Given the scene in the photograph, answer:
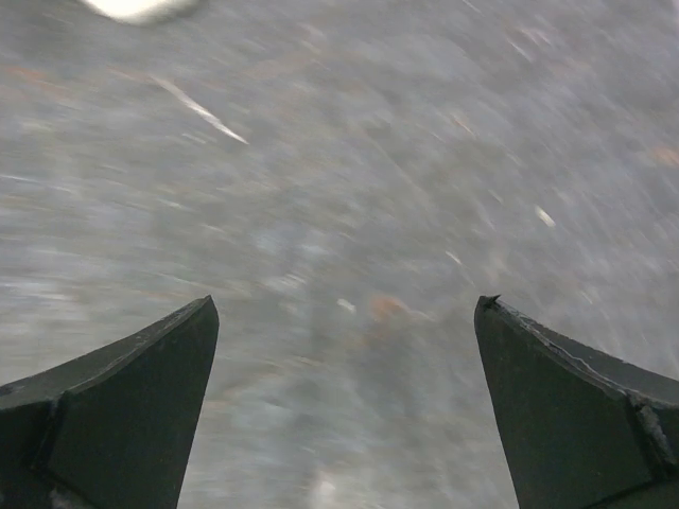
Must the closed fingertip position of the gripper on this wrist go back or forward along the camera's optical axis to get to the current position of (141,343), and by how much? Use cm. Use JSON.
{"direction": "back", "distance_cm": 4.6}

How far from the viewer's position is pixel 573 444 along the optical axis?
83 millimetres

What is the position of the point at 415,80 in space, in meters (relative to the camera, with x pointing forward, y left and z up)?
(0.315, -0.052, 0.120)

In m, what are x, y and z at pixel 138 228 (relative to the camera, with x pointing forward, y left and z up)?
(0.261, 0.113, 0.015)

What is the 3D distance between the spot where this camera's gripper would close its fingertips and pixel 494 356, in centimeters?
4.9

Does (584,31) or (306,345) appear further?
(584,31)

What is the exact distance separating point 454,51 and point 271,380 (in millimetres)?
257

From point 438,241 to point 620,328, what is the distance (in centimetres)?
12.5

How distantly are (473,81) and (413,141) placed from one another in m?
0.071

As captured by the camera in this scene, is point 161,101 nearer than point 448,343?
No

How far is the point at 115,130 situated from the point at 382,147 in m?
0.163

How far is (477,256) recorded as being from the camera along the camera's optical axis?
0.919 feet

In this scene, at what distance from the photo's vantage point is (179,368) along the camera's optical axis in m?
0.117

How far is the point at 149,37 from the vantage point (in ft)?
0.983

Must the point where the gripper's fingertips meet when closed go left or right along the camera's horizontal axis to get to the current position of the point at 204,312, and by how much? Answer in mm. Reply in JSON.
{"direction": "left", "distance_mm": 42}

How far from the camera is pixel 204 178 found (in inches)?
10.80

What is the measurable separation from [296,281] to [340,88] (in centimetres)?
13.5

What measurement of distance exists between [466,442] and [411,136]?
0.189 m

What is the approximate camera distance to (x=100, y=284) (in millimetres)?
249

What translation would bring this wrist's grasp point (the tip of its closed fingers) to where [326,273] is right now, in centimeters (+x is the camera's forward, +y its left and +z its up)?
(11.6, 0.9, 0.7)

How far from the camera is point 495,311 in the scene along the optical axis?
0.422ft

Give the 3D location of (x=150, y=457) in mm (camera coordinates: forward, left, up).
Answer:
(101, 41, -44)

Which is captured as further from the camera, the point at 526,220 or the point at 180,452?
the point at 526,220

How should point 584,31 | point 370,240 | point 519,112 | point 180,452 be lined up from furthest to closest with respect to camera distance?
point 584,31
point 519,112
point 370,240
point 180,452

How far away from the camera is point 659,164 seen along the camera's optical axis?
12.56 inches

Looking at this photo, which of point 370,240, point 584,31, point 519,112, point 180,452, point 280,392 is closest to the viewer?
point 180,452

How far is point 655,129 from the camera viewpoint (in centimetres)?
32.8
